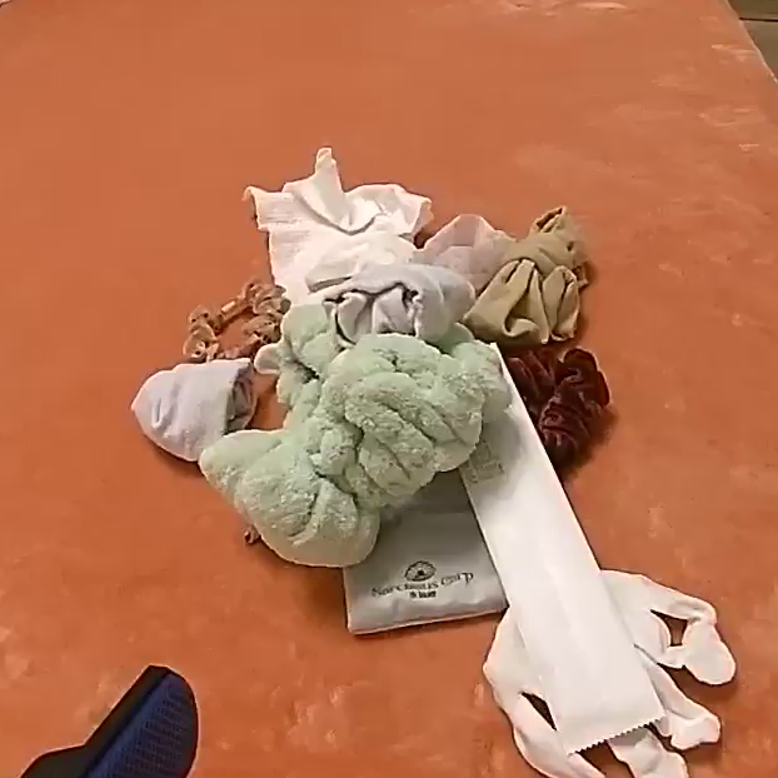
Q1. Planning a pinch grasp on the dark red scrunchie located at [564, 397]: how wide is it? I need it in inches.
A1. The span of the dark red scrunchie located at [564, 397] from edge to edge is 1.7 inches.

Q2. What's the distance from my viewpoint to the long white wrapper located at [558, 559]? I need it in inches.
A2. The camera depth at the long white wrapper located at [558, 559] is 13.5 inches.

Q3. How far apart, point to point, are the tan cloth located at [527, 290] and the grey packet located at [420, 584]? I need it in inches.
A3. distance from the tan cloth located at [527, 290] to the grey packet located at [420, 584] is roughly 7.1 inches

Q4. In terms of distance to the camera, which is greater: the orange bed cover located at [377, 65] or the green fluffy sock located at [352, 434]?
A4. Of the orange bed cover located at [377, 65] and the green fluffy sock located at [352, 434], the one farther from the camera is the orange bed cover.

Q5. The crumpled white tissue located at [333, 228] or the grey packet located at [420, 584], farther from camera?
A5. Between the crumpled white tissue located at [333, 228] and the grey packet located at [420, 584], the object deeper in the scene is the crumpled white tissue.

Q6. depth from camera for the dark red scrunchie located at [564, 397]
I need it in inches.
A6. The camera depth at the dark red scrunchie located at [564, 397] is 15.9 inches.

